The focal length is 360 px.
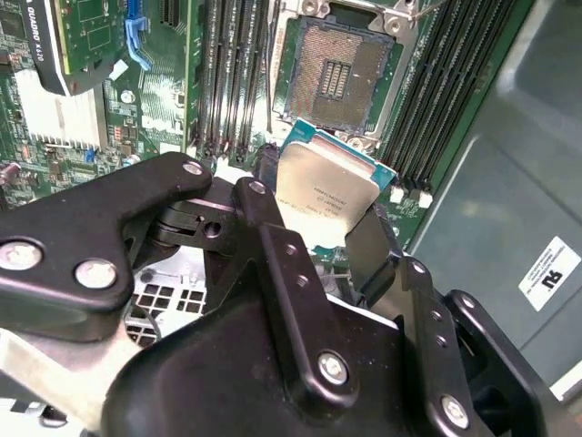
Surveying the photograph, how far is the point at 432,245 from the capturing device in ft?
0.830

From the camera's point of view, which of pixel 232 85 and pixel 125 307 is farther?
pixel 232 85

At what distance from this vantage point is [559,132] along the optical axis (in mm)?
161

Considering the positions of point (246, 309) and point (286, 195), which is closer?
point (246, 309)

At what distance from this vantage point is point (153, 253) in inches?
3.93

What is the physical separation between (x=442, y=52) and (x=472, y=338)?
162mm

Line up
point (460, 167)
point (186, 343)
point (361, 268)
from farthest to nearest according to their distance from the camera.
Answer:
point (460, 167) → point (361, 268) → point (186, 343)

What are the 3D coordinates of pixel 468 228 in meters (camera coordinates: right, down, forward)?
(0.107, 0.007, 0.214)

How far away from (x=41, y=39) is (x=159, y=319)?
0.220 meters

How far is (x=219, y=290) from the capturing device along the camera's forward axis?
9.9cm

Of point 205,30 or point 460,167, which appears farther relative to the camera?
point 460,167

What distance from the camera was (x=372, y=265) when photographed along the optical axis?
0.133 m

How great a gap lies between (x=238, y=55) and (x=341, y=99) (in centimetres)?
6.4

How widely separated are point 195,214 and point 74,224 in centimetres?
3.7

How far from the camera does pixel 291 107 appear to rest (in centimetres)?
21.8

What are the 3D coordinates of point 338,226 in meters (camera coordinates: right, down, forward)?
(0.021, 0.005, 0.155)

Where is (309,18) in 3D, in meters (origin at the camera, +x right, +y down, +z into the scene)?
(0.010, -0.104, 0.190)

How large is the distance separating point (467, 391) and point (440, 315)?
2.3 cm

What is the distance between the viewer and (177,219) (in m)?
0.100

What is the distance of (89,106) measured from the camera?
0.708ft

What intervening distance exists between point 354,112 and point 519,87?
90 mm

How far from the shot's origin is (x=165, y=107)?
0.733ft

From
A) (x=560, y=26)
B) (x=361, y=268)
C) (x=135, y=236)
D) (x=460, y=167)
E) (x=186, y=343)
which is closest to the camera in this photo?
(x=186, y=343)
